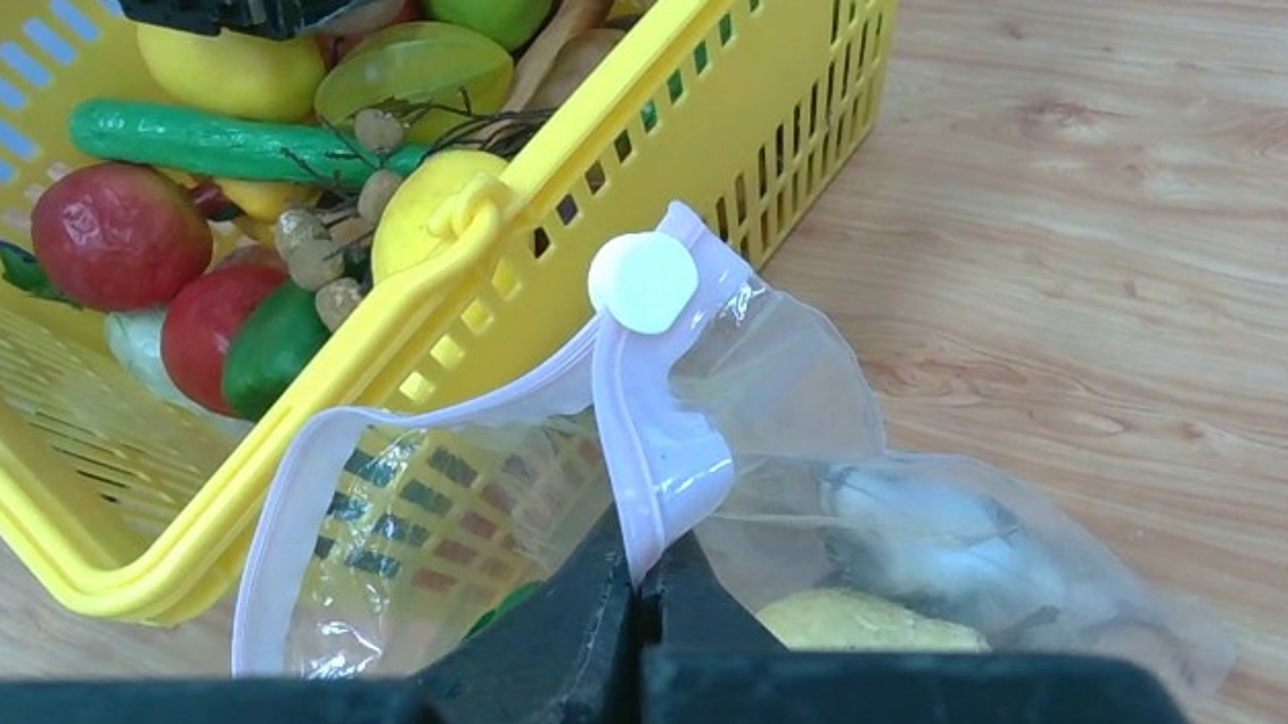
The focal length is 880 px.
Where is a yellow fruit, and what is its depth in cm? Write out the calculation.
Location: (240, 74)
Edge pixels: (149, 68), (321, 81)
Apparent span = √((321 - 149)² + (81 - 68)²) = 172 px
True span ≈ 7.8 cm
Distance from the camera = focal length × true span / apparent span = 880 × 7.8 / 172 = 39.9 cm
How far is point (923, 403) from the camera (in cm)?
45.9
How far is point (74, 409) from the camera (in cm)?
35.0
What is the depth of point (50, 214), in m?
0.40
